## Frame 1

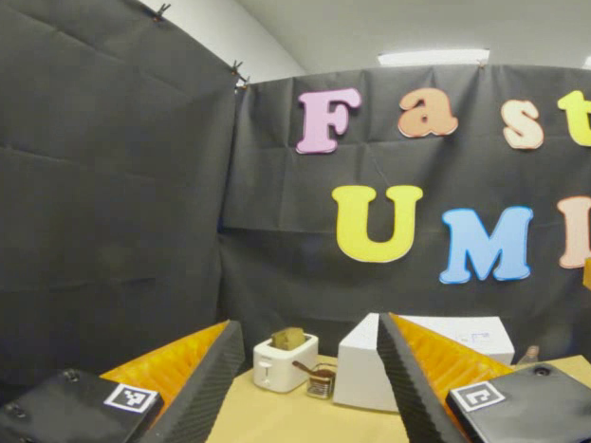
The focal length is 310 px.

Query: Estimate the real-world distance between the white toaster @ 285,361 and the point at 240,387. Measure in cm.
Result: 21.7
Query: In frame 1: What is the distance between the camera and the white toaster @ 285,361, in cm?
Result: 77.3
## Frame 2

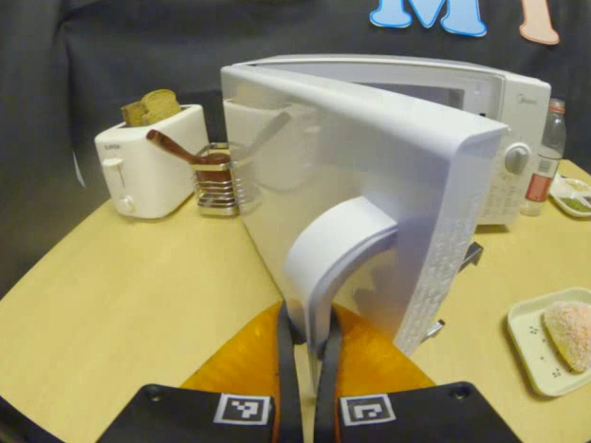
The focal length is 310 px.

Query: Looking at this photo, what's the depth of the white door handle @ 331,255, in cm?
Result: 10.4
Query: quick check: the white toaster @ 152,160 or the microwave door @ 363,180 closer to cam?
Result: microwave door
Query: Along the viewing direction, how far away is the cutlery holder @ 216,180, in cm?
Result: 46.3
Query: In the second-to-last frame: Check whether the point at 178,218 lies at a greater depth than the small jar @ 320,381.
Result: yep
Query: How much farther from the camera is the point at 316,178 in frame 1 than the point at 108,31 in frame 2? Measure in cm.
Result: 70.2
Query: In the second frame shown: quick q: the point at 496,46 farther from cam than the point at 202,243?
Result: yep
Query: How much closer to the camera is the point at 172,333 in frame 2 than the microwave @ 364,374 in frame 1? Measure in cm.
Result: 37.3
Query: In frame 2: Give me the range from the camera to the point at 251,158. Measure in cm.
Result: 28.3
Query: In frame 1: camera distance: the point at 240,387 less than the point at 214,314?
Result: yep
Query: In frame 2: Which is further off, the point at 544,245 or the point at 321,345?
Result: point at 544,245
